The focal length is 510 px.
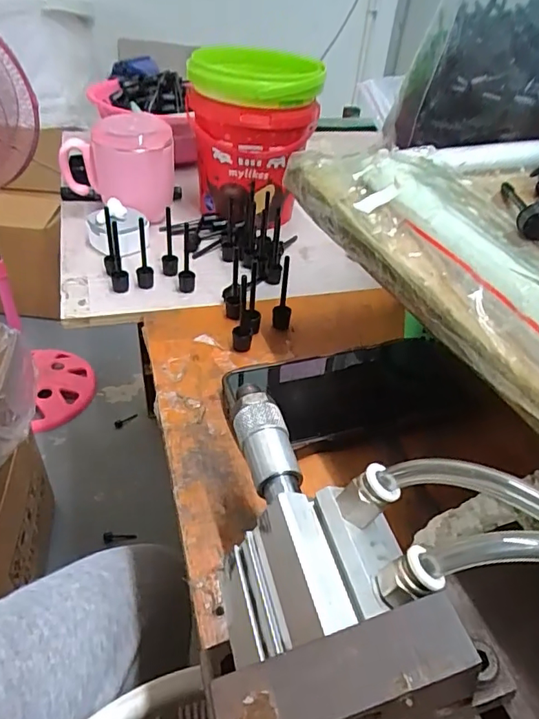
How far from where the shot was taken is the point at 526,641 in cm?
19.1

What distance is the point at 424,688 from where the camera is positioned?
129 mm

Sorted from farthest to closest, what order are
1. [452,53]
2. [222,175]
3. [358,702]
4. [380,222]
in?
[222,175] > [452,53] > [380,222] > [358,702]

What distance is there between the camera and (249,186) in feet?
1.73

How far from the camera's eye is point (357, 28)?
1.49 m

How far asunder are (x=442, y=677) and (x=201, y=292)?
1.236 ft

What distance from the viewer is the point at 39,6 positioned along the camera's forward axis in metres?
1.34

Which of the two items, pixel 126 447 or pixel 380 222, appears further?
pixel 126 447

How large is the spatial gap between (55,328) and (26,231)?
27.3cm

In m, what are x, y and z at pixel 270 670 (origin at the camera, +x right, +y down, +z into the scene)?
(0.000, 0.085, 0.139)

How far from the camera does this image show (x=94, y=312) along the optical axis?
1.393 ft

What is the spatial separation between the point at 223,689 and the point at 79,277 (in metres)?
0.39

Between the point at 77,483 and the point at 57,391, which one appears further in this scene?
the point at 57,391

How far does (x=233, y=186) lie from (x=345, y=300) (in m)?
0.18

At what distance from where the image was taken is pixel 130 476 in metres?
1.16

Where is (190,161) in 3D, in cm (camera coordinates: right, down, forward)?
(-10.5, -26.2, 67.2)

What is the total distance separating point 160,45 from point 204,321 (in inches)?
58.53

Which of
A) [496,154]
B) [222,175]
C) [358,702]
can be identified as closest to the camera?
[358,702]

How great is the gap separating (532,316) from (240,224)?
15.16 inches

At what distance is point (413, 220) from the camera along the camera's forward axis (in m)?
0.26

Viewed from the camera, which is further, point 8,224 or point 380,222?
point 8,224

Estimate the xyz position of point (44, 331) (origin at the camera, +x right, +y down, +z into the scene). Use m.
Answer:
(-0.647, -0.081, 1.466)

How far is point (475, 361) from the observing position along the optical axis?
199mm
